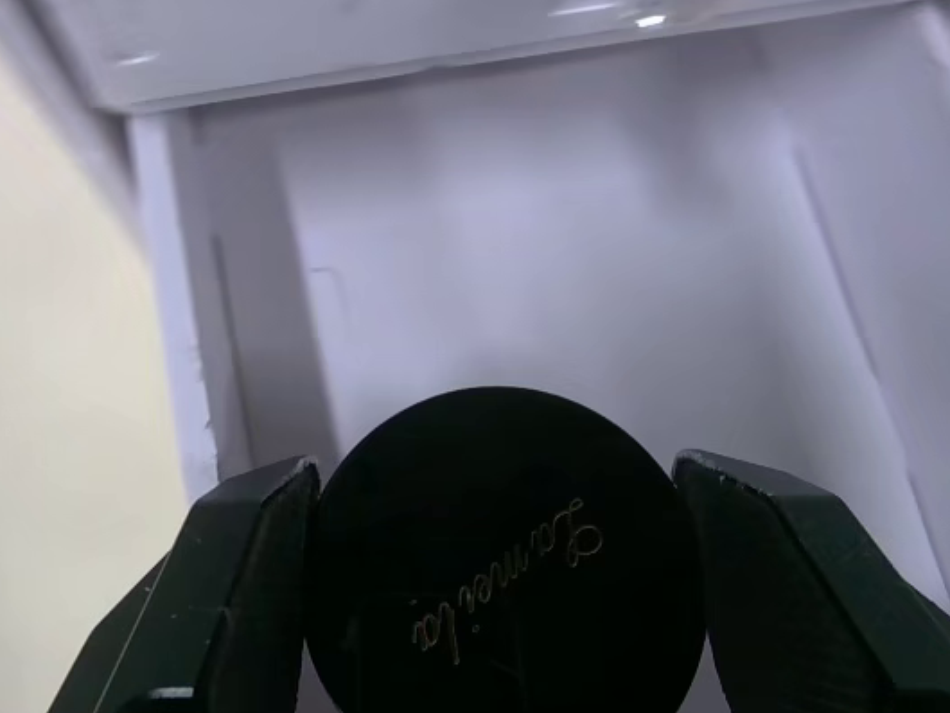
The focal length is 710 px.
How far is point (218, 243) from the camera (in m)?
0.142
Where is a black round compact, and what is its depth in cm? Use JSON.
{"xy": [507, 616], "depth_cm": 8.2}
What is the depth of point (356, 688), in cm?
8.1
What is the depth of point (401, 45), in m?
0.103
